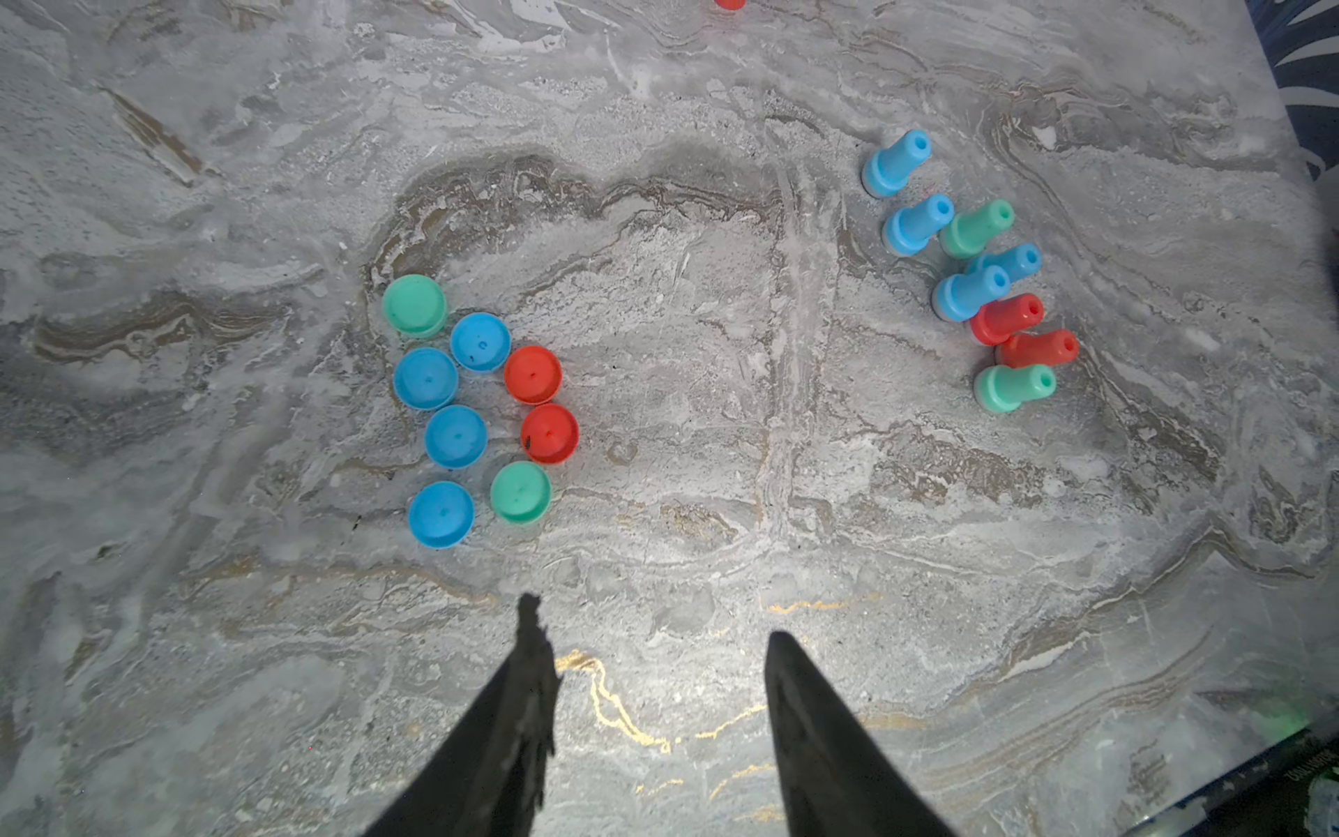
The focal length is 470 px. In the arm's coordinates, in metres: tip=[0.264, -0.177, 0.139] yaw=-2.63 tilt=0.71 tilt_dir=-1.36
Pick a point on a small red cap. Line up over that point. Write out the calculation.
Small red cap: at (532, 373)
Where the gripper would land: (591, 568)
Gap right in the image ≈ -0.030 m
Gap up in the image ≈ 0.085 m
Image right, in the arm's axes = (cos(yaw), sin(yaw)) = (cos(-2.63), sin(-2.63)) = (-0.872, -0.490)
Image up, in the arm's axes = (-sin(yaw), cos(yaw)) = (0.490, -0.872)
Move = gap right × image right + gap up × image up = -0.030 × (-0.872, -0.490) + 0.085 × (0.490, -0.872) = (0.068, -0.059) m
New position = tip + move = (0.264, -0.177) + (0.068, -0.059) = (0.332, -0.236) m
Distance to move = √(0.068² + (-0.059)²) = 0.090 m
Lined up before the move (within 0.02 m)? 0.090 ≥ 0.02, so no
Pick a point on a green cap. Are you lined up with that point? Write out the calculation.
Green cap: at (415, 300)
Where the gripper would land: (591, 568)
Gap right in the image ≈ -0.083 m
Gap up in the image ≈ 0.112 m
Image right, in the arm's axes = (cos(yaw), sin(yaw)) = (cos(-2.63), sin(-2.63)) = (-0.872, -0.490)
Image up, in the arm's axes = (-sin(yaw), cos(yaw)) = (0.490, -0.872)
Move = gap right × image right + gap up × image up = -0.083 × (-0.872, -0.490) + 0.112 × (0.490, -0.872) = (0.127, -0.057) m
New position = tip + move = (0.264, -0.177) + (0.127, -0.057) = (0.391, -0.234) m
Distance to move = √(0.127² + (-0.057)²) = 0.139 m
Lined up (within 0.02 m)? 0.139 ≥ 0.02, so no
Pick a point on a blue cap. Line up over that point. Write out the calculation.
Blue cap: at (443, 507)
Where the gripper would land: (591, 568)
Gap right in the image ≈ -0.064 m
Gap up in the image ≈ 0.027 m
Image right, in the arm's axes = (cos(yaw), sin(yaw)) = (cos(-2.63), sin(-2.63)) = (-0.872, -0.490)
Image up, in the arm's axes = (-sin(yaw), cos(yaw)) = (0.490, -0.872)
Move = gap right × image right + gap up × image up = -0.064 × (-0.872, -0.490) + 0.027 × (0.490, -0.872) = (0.069, 0.008) m
New position = tip + move = (0.264, -0.177) + (0.069, 0.008) = (0.333, -0.169) m
Distance to move = √(0.069² + 0.008²) = 0.069 m
Lined up before the move (within 0.02 m)? 0.069 ≥ 0.02, so no
